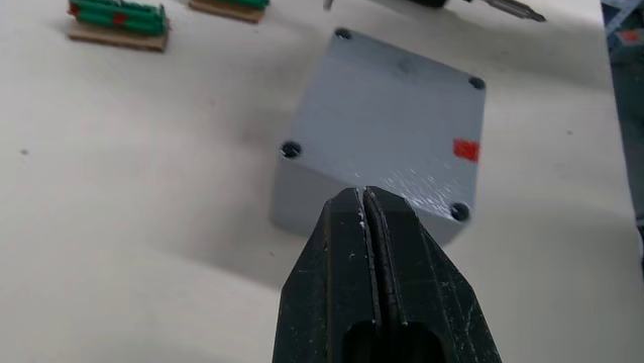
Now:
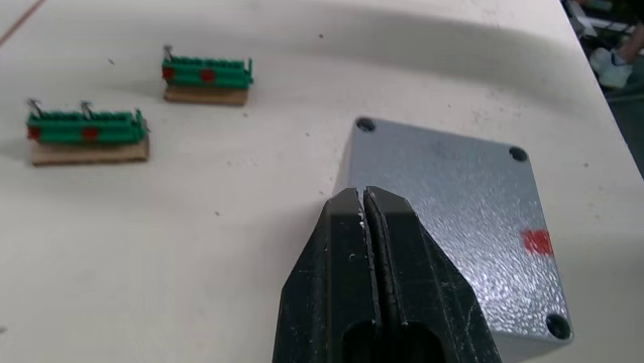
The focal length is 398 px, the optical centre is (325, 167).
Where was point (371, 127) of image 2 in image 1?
[348, 37]
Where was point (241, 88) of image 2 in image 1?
[257, 7]
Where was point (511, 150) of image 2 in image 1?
[471, 79]
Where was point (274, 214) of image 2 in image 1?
[260, 113]
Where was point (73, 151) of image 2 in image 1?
[103, 32]
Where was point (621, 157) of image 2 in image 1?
[609, 133]
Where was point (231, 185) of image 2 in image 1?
[230, 84]
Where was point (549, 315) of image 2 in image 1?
[455, 204]
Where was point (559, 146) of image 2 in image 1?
[548, 111]
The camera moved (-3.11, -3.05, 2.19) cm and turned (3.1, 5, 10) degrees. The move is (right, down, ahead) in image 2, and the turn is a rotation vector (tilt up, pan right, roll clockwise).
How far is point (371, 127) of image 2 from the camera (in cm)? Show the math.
Match in image 1: (348, 37)
Lens distortion: small
Without the rotation = (348, 37) rotated by (-3.1, -5, -10) degrees = (293, 61)
Disparity in x = 293 − 371 = -78 px
Pixels from centre = 293 − 325 = -32 px
Depth = (focal length × move right − pixels from centre × move ahead) / disparity = (398 × (-3.11) − (-32) × 2.19) / (-78) = (-1237.78 − (-70.08)) / (-78) = -1167.7 / (-78) = 15.0 cm
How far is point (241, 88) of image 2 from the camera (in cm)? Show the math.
Match in image 1: (257, 7)
Lens distortion: small
Without the rotation = (257, 7) rotated by (-3.1, -5, -10) degrees = (197, 45)
Disparity in x = 197 − 241 = -44 px
Pixels from centre = 197 − 325 = -128 px
Depth = (focal length × move right − pixels from centre × move ahead) / disparity = (398 × (-3.11) − (-128) × 2.19) / (-44) = (-1237.78 − (-280.32)) / (-44) = -957.46 / (-44) = 21.8 cm
